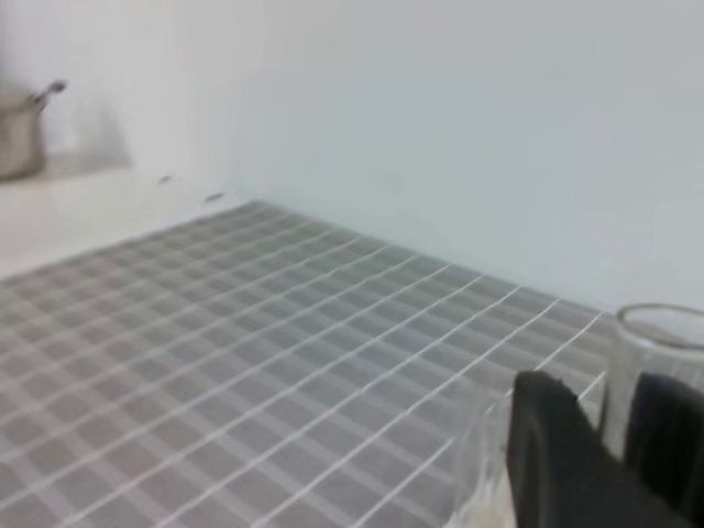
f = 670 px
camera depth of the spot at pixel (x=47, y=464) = 0.483 metres.
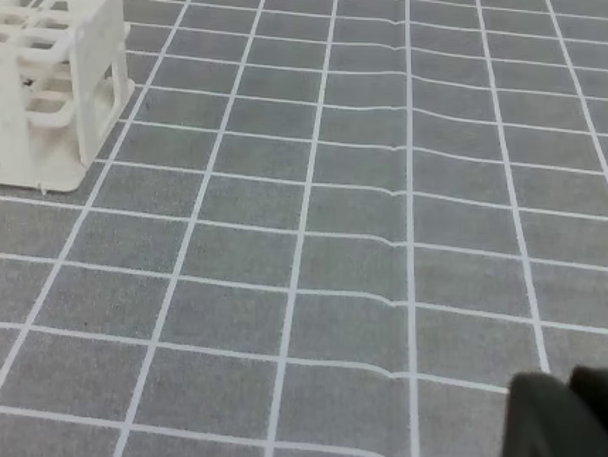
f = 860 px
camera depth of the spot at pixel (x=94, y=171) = 0.395 metres.
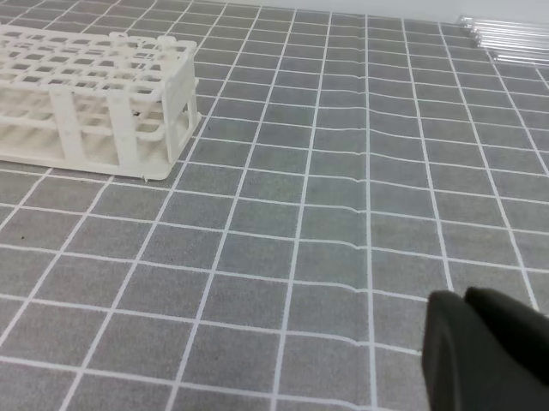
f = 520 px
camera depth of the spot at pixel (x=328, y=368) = 0.262 metres.
